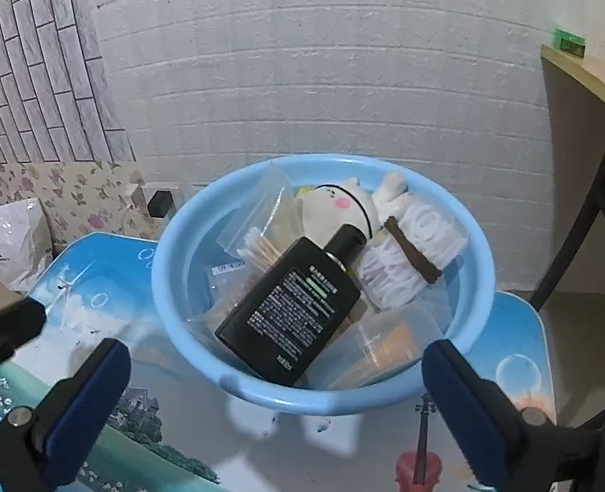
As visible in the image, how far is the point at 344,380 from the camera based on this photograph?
0.670ft

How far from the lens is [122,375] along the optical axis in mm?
85

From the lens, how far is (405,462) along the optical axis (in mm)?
216

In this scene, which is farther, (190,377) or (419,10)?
(419,10)

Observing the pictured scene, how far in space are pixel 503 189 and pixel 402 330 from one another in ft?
2.078

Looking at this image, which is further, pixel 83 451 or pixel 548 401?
pixel 548 401

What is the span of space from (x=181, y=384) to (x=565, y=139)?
0.791m

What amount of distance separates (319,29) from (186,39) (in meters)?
0.256

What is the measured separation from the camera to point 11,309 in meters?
0.101

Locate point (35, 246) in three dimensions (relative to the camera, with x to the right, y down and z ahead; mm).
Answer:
(-933, 6, 986)

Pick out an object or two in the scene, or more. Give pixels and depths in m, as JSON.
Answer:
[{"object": "black bottle", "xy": [292, 305], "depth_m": 0.219}]

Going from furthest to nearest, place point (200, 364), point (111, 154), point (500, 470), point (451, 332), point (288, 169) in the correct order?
point (111, 154) > point (288, 169) > point (451, 332) > point (200, 364) > point (500, 470)

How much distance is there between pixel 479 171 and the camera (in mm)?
667

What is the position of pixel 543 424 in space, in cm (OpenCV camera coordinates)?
(5.5, 4.0, 5.8)

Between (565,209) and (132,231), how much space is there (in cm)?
119.1

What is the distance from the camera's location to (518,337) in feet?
0.933

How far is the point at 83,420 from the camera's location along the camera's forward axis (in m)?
0.063

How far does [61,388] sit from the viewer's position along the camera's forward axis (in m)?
0.064
